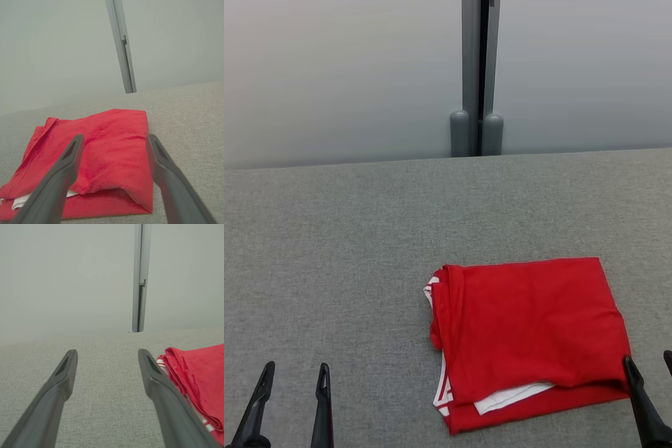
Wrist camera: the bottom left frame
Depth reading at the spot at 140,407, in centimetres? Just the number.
22.6
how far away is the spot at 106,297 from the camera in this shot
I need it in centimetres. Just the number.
75.5
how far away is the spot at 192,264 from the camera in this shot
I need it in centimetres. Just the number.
70.0
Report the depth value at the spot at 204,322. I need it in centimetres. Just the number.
82.4
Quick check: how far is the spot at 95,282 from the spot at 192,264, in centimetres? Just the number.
45.2
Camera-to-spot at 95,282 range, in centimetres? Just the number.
72.3
